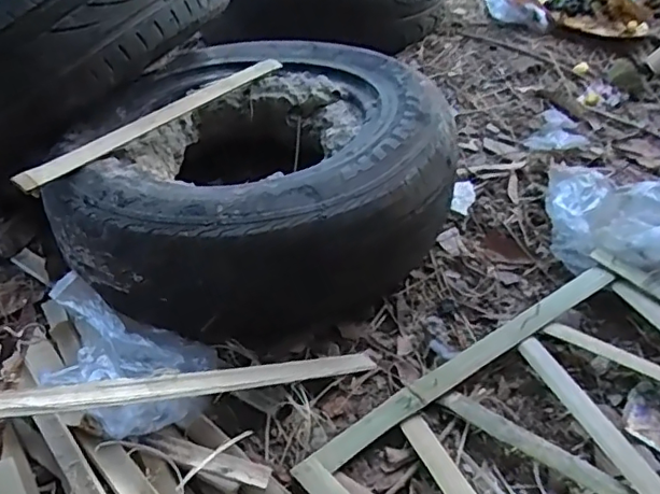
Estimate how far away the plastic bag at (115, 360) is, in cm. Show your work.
Opposite edges: (56, 281), (214, 368)
Actual size ≈ 19.7 cm
Size in the image = √((214 - 56)² + (368 - 281)²) = 180 px
Focal length ≈ 600 px
Distance = focal length · actual size / size in the image = 600 · 19.7 / 180 = 65.7 cm
